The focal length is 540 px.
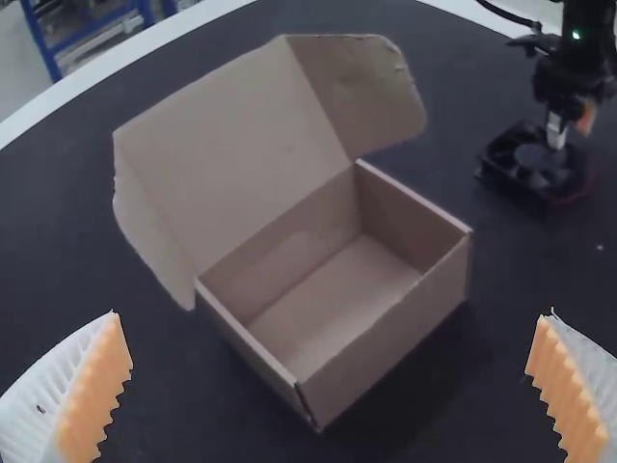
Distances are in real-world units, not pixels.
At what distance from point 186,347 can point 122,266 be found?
0.141 metres

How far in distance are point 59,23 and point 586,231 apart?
4.293m

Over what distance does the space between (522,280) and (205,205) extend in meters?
0.279

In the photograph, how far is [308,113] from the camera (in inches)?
16.59

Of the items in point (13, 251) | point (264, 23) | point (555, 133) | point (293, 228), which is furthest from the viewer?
point (264, 23)

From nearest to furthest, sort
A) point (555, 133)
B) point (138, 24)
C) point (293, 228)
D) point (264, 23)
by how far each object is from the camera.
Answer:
point (293, 228), point (555, 133), point (264, 23), point (138, 24)

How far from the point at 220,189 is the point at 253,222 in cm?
3.9

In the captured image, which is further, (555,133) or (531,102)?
(531,102)

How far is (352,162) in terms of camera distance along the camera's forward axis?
0.451m

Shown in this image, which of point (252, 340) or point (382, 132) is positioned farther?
point (382, 132)

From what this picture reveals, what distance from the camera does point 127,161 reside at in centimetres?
34.4

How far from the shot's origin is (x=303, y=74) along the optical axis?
41.2 centimetres

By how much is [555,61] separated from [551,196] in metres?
0.137

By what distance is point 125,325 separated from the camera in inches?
18.99

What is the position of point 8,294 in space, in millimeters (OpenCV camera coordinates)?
(-400, 66, 536)

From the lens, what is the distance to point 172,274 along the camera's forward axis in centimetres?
32.4

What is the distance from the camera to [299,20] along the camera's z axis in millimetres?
872

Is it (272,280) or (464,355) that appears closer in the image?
(464,355)

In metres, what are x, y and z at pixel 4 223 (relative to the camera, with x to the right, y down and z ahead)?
(-0.478, -0.026, 0.632)

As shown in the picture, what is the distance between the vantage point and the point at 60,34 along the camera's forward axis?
3.241 m

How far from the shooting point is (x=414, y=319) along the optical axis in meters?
0.390

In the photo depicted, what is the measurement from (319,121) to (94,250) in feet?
1.032

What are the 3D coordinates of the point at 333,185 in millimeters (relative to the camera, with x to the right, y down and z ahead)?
(0, -47, 451)
